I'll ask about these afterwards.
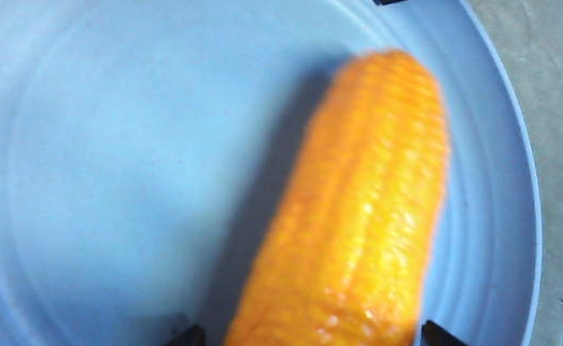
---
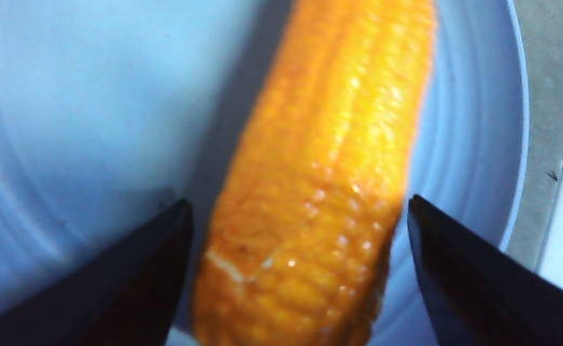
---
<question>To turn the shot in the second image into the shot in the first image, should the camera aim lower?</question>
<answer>No.</answer>
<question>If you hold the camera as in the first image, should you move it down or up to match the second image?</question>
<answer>Down.</answer>
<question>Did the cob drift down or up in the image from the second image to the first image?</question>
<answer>Down.</answer>
